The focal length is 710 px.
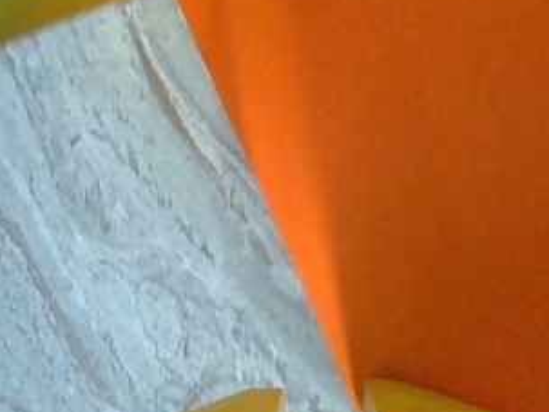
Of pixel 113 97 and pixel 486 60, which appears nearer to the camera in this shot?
pixel 486 60

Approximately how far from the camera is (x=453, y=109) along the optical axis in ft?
0.243

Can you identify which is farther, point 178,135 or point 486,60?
point 178,135

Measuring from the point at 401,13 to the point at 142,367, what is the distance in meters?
0.083

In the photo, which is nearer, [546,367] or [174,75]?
[546,367]

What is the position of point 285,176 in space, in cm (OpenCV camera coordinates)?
(0.1, -0.4, 9.1)

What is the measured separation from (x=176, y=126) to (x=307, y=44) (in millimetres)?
31

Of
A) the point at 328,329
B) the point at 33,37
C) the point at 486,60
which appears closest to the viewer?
the point at 486,60

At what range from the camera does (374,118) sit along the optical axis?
0.263ft

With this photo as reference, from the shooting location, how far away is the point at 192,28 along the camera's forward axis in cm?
9.6

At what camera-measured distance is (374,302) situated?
0.088m

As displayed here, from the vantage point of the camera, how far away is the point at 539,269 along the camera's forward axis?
2.93 inches

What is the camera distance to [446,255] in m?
0.080

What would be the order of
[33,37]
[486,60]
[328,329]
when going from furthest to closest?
[33,37] > [328,329] > [486,60]

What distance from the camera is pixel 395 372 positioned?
0.090 metres

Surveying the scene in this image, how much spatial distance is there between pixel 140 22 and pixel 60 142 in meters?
0.032

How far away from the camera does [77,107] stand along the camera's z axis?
12.0cm

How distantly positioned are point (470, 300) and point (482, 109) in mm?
22

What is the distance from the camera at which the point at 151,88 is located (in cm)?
10.7

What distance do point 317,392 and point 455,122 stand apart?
0.160 feet

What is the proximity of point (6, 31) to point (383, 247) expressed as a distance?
0.054 meters

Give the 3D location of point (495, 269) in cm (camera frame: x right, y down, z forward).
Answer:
(2.4, 0.7, 7.7)

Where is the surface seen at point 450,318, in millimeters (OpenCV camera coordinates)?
(21, 13, 83)
